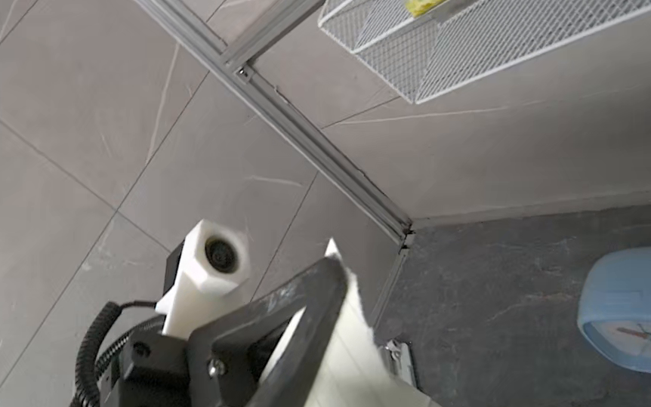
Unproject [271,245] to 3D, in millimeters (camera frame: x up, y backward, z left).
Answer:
(-64, -829, 97)

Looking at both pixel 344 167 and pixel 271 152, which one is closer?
pixel 271 152

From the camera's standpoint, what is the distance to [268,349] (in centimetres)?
19.5

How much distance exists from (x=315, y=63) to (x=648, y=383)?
0.512m

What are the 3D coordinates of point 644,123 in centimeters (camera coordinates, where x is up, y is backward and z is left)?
(7.8, -58.9, -32.2)

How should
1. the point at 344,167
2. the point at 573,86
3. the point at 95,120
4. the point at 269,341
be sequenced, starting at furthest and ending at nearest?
the point at 344,167
the point at 95,120
the point at 573,86
the point at 269,341

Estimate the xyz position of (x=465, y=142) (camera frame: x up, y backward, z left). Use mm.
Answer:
(79, -741, -183)

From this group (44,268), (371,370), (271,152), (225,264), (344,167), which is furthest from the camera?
(344,167)

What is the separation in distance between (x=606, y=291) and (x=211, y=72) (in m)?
0.594

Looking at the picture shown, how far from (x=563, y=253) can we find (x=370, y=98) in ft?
1.011

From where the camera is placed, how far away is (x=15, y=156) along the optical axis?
24.51 inches

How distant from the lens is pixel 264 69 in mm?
806

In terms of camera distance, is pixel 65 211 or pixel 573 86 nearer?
pixel 573 86

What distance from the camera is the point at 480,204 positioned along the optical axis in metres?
0.840

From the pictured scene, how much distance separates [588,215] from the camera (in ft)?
2.231

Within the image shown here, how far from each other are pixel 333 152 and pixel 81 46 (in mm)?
437

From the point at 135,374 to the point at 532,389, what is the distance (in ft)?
1.686

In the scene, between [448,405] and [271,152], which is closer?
[448,405]

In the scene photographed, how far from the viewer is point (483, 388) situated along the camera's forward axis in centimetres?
63.4

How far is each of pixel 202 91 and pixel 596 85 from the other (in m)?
0.522

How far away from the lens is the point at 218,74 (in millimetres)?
804

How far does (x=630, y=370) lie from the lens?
539 millimetres

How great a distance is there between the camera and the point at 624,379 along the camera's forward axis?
53.8 cm
